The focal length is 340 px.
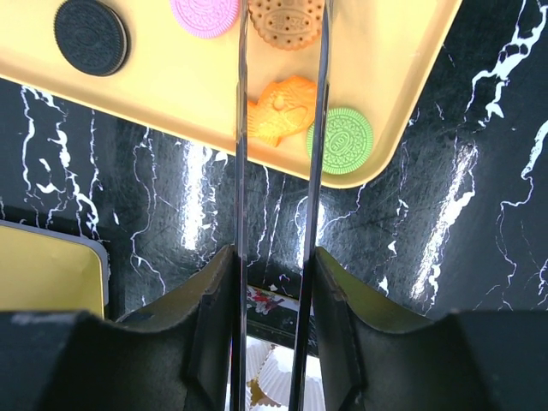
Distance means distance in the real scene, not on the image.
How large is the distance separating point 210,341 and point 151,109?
200 mm

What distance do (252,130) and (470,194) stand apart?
6.32 inches

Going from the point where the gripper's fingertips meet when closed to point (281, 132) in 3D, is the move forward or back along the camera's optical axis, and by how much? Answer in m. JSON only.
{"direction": "forward", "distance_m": 0.070}

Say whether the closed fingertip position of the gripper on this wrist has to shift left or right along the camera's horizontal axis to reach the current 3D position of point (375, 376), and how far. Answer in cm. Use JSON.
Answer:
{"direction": "right", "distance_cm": 1.9}

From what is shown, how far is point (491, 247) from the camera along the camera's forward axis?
0.249m

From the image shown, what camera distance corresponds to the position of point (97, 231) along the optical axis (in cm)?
28.4

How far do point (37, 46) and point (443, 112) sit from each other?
281 mm

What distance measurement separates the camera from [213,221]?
26.8cm

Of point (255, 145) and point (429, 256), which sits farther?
point (429, 256)

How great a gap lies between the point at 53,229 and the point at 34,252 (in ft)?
0.102

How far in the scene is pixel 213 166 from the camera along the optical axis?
252 mm

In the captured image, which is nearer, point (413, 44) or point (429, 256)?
point (413, 44)

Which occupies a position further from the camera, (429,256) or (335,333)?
(429,256)

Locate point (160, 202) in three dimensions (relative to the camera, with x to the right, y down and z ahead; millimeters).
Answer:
(-93, -5, 268)

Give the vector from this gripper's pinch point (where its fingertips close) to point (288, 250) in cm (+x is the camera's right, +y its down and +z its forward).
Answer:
(1.1, 1.4, 12.1)

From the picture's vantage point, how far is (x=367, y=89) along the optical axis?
21.7 cm

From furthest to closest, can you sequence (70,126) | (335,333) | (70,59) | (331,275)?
1. (70,126)
2. (70,59)
3. (331,275)
4. (335,333)

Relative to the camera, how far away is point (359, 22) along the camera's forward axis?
0.669ft

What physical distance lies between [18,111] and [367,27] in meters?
0.261

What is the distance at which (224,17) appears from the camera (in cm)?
20.7

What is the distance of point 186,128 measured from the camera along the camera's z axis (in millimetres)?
237

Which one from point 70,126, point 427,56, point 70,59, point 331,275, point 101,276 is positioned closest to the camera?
point 331,275

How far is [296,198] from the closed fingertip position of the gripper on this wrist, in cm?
10.9

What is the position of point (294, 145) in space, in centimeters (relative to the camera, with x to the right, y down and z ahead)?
(1.2, -4.4, 23.5)

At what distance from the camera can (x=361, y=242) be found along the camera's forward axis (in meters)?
0.260

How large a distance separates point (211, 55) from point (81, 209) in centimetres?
16.8

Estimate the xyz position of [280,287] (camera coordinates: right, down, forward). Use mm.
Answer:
(3, 66, 283)
